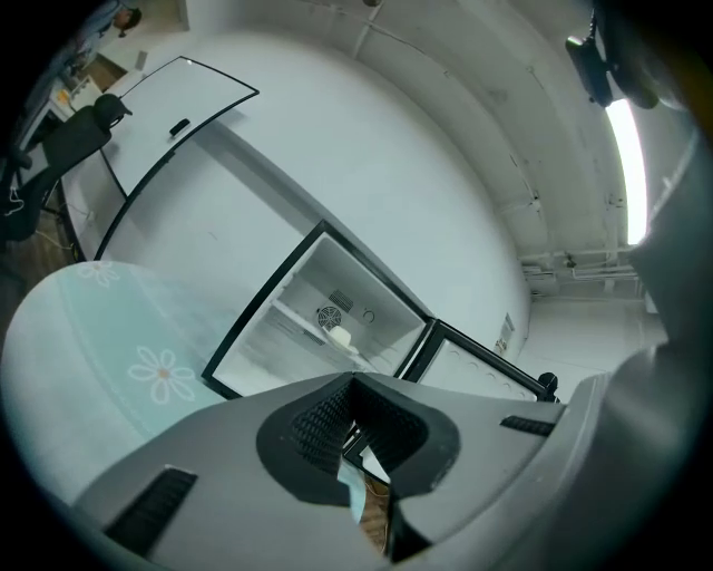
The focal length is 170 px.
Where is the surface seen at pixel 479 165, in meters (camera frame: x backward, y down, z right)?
(-1.256, -1.218, 1.240)

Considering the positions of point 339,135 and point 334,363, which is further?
point 339,135

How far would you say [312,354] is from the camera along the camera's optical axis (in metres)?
0.525

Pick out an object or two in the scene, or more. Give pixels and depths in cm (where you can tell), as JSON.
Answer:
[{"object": "plate", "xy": [354, 352], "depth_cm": 43.9}, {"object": "whiteboard", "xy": [168, 124]}]

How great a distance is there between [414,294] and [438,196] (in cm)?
76.6

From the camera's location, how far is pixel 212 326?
50.5cm

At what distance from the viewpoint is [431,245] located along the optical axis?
1.051m

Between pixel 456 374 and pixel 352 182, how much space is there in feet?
3.206

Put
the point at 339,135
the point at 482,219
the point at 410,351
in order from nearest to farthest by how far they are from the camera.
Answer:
the point at 410,351
the point at 339,135
the point at 482,219

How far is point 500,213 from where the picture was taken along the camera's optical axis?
1.422 m

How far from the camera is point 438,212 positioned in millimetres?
1084

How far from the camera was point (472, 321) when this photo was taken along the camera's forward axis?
123.4 cm

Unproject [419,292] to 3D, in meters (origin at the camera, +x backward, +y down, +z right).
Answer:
(-1.016, 0.043, 0.392)

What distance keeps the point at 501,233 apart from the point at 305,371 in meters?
2.190

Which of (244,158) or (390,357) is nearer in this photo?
(390,357)

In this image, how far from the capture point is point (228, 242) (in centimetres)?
74.8

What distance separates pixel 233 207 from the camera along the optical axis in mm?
753

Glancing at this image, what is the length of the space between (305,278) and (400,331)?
0.338 m
